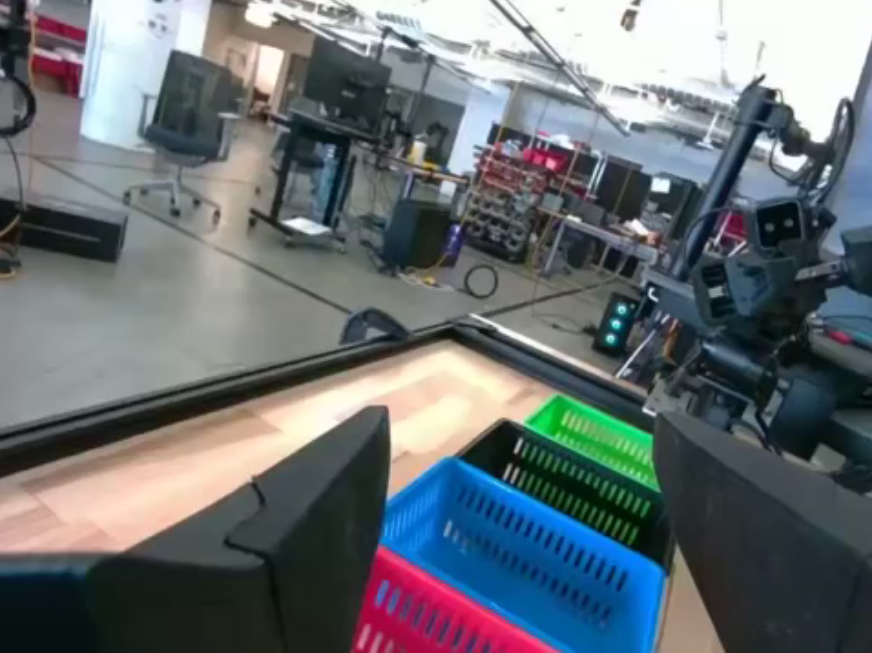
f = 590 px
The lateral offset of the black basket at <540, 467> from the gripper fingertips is 4.5 centimetres to the right.
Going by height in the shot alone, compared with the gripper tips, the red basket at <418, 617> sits lower.
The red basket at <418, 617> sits 20.4 centimetres from the gripper's fingertips.
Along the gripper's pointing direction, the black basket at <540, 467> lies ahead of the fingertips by 30.8 centimetres.
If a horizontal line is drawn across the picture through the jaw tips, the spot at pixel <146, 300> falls above it.
